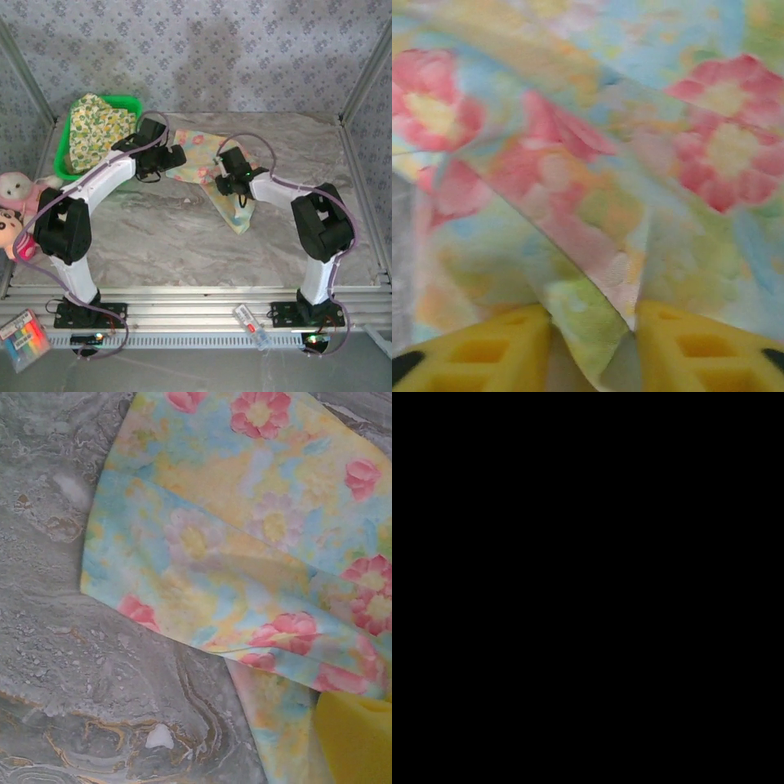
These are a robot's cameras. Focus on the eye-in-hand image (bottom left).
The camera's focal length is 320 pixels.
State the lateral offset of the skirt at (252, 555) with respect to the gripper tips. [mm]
Right 77 millimeters
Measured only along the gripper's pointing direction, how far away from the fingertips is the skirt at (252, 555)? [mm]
171 millimeters
